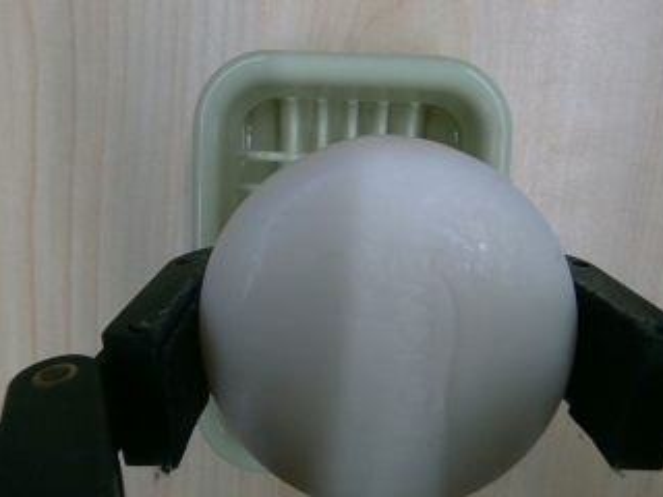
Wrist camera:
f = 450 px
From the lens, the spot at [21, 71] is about fifteen centimetres away.
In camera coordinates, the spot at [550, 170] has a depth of fifteen centimetres.
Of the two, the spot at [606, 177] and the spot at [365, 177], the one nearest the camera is the spot at [365, 177].
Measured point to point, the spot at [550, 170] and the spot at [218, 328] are twelve centimetres apart.
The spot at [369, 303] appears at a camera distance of seven centimetres.
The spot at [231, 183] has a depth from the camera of thirteen centimetres.
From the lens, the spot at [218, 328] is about seven centimetres away.
